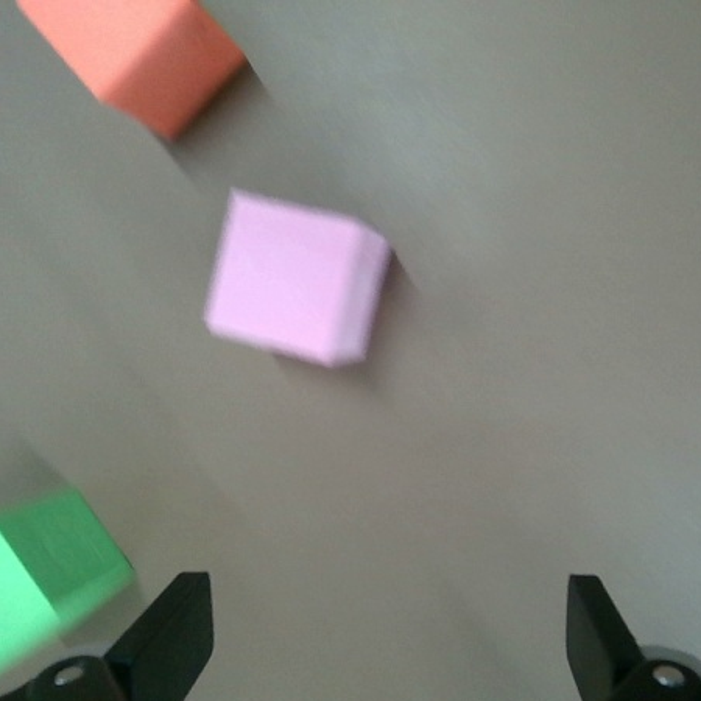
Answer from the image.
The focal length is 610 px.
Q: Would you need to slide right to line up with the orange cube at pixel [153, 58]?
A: no
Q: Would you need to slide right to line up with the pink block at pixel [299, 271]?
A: no
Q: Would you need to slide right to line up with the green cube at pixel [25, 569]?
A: no
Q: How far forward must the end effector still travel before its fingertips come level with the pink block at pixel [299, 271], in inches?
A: Around 4.5 in to go.
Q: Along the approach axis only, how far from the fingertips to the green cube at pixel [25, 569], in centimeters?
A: Approx. 13.4 cm.
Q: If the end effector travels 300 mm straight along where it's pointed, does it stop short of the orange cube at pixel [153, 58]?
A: no
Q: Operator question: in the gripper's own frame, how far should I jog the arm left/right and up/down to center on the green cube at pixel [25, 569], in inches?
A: It's 7.6 in to the left and 1.8 in down in the gripper's frame.
